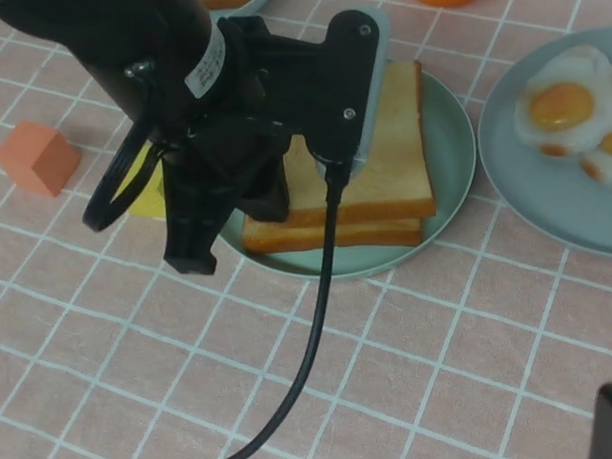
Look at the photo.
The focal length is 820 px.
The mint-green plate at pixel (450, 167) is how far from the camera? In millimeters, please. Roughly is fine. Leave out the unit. 544
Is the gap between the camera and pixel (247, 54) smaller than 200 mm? No
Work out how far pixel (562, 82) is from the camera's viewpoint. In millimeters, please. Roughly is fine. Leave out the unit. 559
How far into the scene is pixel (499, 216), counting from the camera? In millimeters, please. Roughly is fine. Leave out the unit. 524
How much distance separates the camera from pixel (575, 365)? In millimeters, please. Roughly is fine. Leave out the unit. 460
